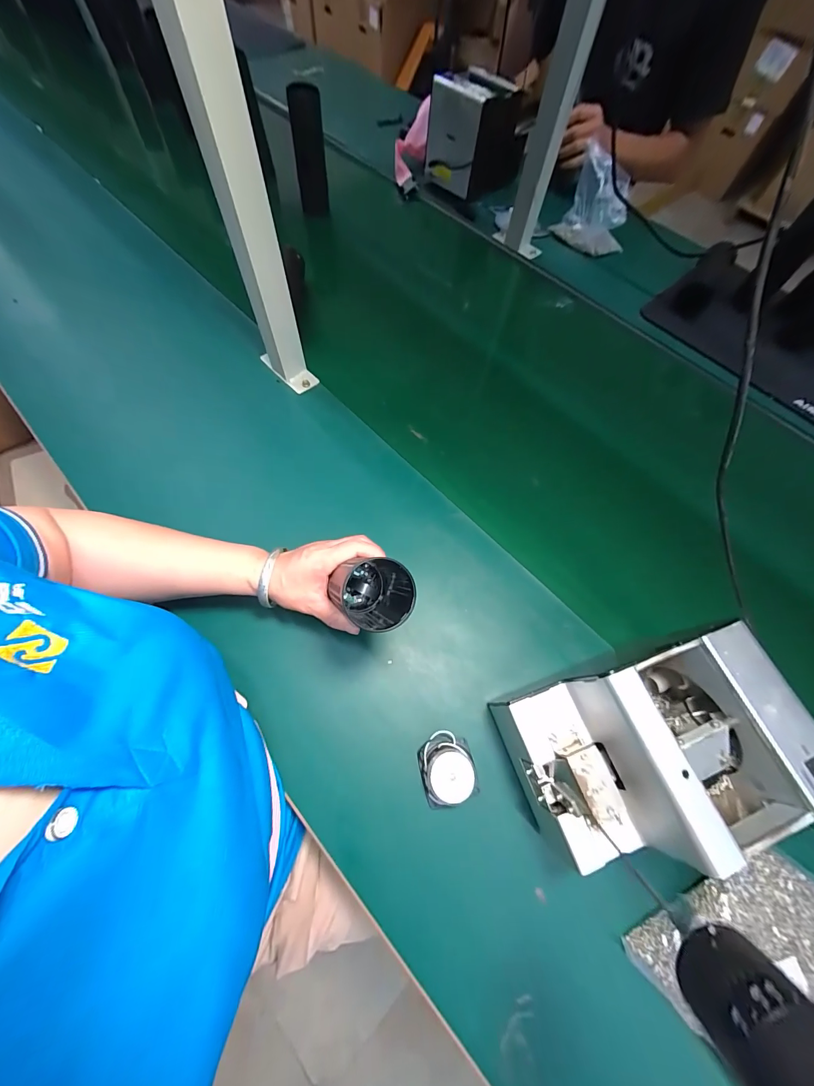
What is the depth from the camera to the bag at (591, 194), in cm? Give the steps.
Edge pixels: (610, 154), (568, 246)
Actual size across the line of sight ≈ 19.0 cm
Size in the image = √((610 − 568)² + (246 − 154)²) = 101 px
Focal length ≈ 360 px
Depth = focal length × actual size ÷ size in the image = 360 × 19.0 ÷ 101 = 67.7 cm
